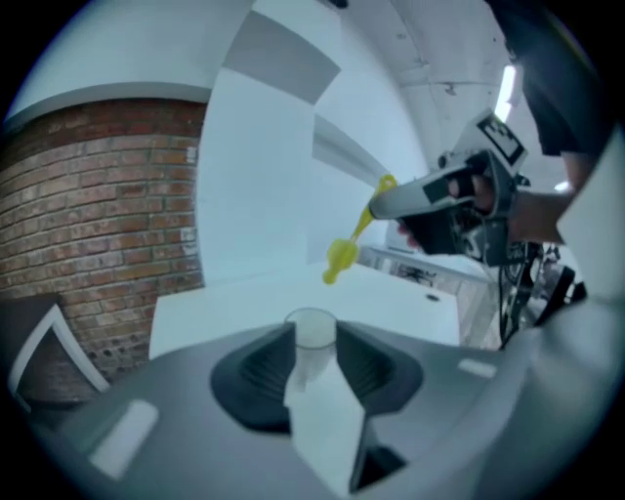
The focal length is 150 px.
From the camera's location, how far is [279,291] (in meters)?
0.430

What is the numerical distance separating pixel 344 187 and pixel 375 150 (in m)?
0.393

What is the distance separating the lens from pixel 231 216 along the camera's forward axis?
0.409m

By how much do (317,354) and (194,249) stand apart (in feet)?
1.980

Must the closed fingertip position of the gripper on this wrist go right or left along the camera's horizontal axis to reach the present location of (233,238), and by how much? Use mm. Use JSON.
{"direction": "left", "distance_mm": 261}

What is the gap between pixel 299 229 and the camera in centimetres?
59.7

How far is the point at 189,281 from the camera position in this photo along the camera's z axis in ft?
1.618

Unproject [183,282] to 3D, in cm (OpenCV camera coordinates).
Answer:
(-53.3, 13.5, 47.3)

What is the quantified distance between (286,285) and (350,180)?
3.138 ft

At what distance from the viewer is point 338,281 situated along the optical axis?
1.700ft

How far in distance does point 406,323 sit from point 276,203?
535 millimetres

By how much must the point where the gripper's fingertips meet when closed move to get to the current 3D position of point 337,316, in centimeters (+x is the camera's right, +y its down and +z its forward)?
(4.7, 10.9, 22.2)

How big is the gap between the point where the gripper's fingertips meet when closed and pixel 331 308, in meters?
0.275

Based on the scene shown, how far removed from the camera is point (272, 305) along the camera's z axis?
0.362m

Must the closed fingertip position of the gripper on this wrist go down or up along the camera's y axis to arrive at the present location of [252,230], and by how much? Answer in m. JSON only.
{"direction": "up", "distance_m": 0.115}

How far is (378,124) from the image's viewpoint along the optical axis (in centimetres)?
94.0

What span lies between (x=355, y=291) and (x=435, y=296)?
11.28 inches

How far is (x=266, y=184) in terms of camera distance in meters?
0.456

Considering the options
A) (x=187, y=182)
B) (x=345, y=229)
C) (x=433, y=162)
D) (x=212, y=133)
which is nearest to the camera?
(x=212, y=133)

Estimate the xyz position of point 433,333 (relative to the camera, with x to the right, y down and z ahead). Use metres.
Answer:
(0.273, 0.194, 0.256)

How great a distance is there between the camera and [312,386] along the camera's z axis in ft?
0.540

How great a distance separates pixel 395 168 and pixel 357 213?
2.430 feet

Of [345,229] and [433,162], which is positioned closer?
[345,229]

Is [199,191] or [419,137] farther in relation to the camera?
[419,137]

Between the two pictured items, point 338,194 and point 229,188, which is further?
point 338,194

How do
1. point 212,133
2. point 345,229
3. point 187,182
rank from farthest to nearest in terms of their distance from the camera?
1. point 345,229
2. point 187,182
3. point 212,133

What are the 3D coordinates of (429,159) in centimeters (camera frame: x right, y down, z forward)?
(321.5, -252.4, 311.4)
